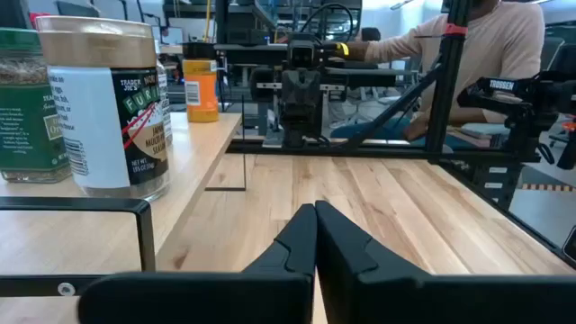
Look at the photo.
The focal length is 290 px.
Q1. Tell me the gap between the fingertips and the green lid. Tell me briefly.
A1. 23.9 centimeters, roughly.

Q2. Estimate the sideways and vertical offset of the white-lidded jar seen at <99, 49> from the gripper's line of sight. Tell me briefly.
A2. Slide 11.9 centimeters left and 6.1 centimeters up.

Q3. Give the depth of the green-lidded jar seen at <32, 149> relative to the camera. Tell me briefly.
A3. Estimated at 21.0 centimeters.

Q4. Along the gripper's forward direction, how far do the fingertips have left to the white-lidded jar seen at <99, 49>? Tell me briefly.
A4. Approximately 7.9 centimeters.

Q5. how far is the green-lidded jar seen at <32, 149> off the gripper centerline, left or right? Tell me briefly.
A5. Probably 19.8 centimeters left.

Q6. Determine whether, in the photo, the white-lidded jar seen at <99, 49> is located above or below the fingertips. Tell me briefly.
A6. In the photo, the white-lidded jar seen at <99, 49> is above the fingertips.

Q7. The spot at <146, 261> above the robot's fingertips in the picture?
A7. No.

